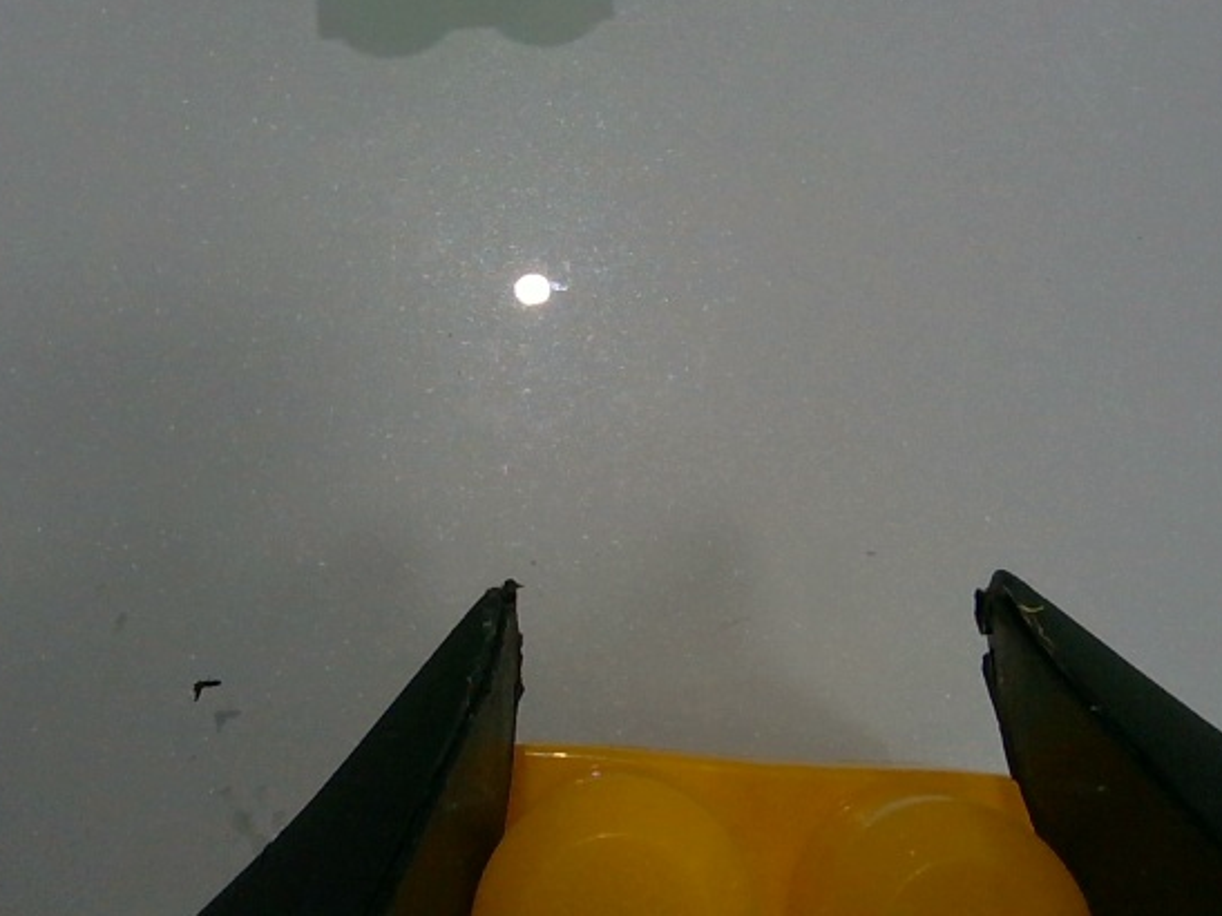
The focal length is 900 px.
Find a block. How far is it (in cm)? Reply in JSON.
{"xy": [771, 841], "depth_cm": 8.0}
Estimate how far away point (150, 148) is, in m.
0.174
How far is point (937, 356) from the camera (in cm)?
16.3
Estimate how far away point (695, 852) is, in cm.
7.4
